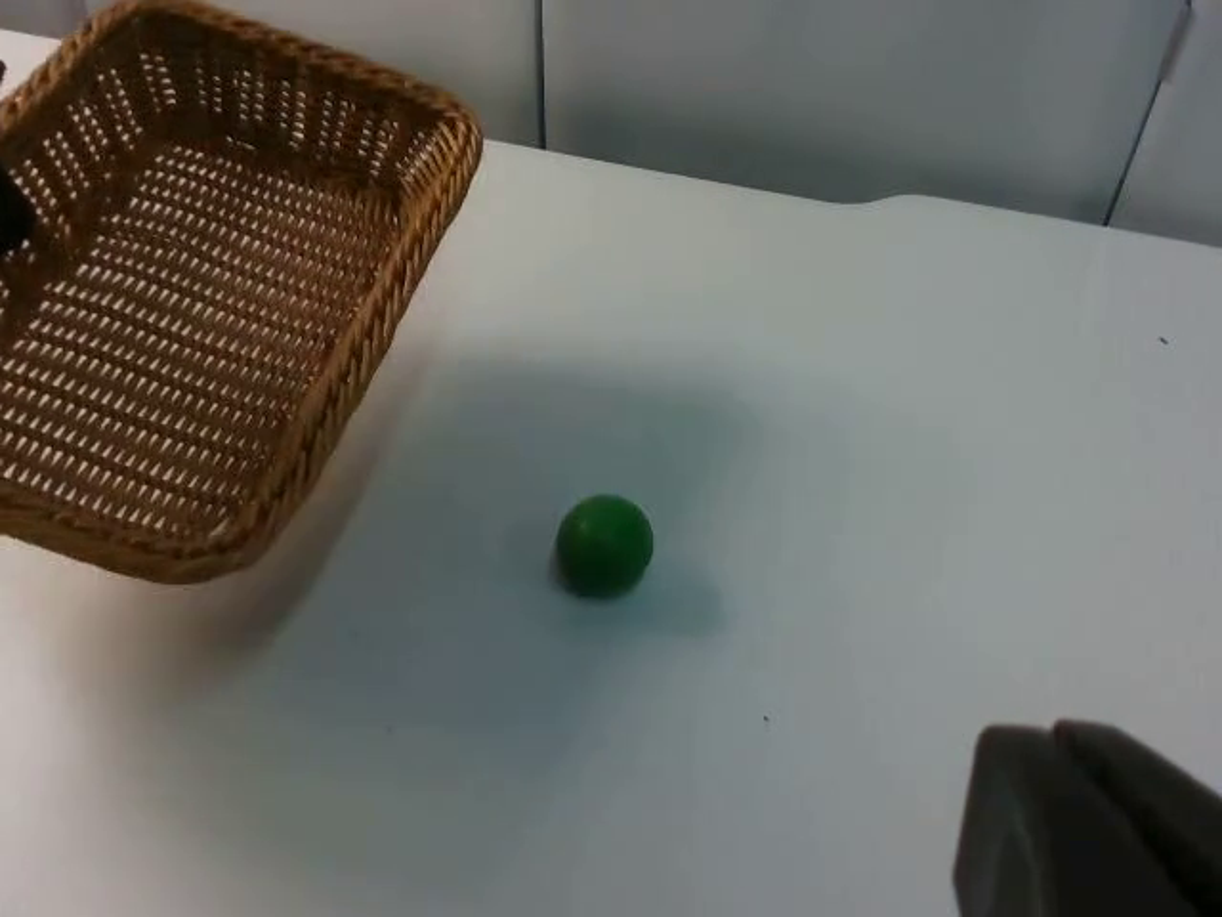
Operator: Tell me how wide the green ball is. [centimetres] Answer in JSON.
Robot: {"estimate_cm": 4.3}
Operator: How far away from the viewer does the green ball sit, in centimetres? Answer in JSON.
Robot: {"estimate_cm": 51.7}
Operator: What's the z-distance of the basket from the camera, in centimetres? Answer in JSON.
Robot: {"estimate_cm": 61.2}
